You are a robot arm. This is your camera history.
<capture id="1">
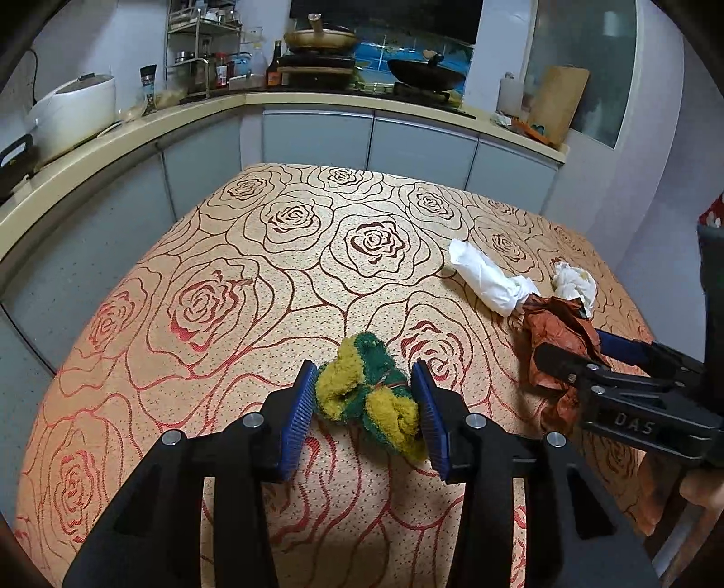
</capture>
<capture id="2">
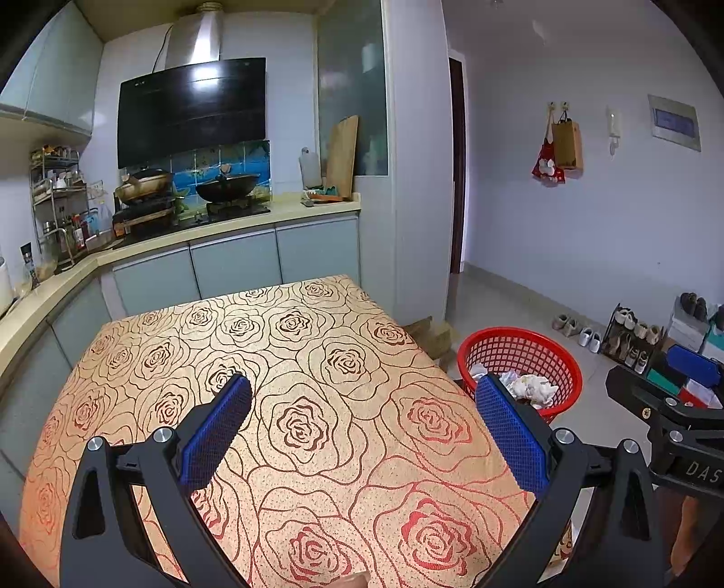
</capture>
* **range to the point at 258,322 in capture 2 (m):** 0.483
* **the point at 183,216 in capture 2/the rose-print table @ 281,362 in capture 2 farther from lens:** point at 183,216 in capture 2
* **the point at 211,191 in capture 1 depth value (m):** 0.660
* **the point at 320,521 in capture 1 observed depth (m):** 0.104
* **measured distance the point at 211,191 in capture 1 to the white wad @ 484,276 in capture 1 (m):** 0.747
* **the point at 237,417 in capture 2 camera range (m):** 0.090
